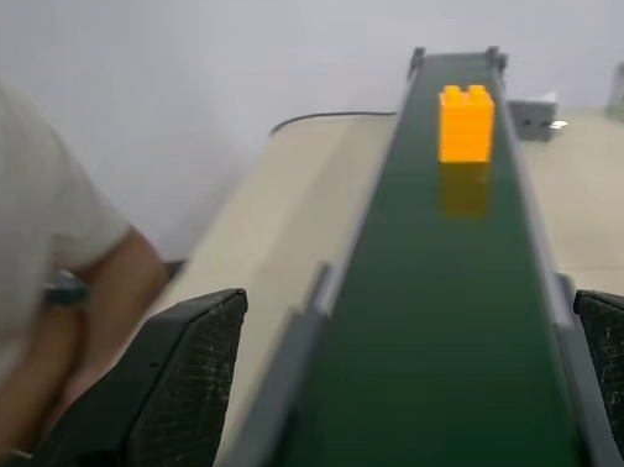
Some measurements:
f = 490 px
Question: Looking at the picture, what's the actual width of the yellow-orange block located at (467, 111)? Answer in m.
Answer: Around 0.030 meters.

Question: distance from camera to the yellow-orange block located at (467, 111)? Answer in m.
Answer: Around 0.273 meters.

